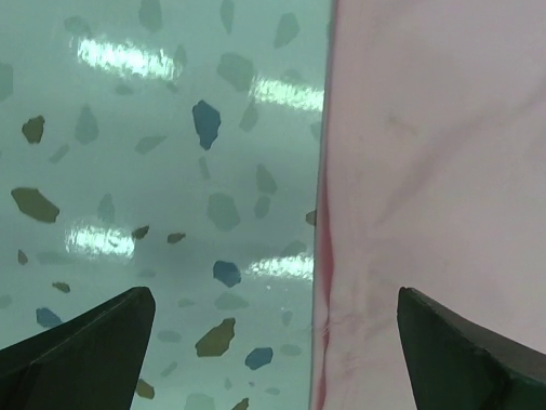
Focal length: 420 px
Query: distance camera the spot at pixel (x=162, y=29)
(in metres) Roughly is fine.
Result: From the lens, the spot at pixel (x=162, y=29) is about 0.19 m away.
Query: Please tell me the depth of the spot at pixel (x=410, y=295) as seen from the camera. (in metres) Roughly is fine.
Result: The distance between the lens and the spot at pixel (x=410, y=295) is 0.13 m.
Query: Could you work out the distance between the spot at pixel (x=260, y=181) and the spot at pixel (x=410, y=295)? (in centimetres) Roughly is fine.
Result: As the crow flies, the spot at pixel (x=260, y=181) to the spot at pixel (x=410, y=295) is 10 cm.
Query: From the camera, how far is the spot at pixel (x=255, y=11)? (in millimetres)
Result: The spot at pixel (x=255, y=11) is at a depth of 194 mm.
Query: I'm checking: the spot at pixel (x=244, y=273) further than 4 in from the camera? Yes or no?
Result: Yes
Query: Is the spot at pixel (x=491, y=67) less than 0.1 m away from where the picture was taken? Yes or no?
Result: No
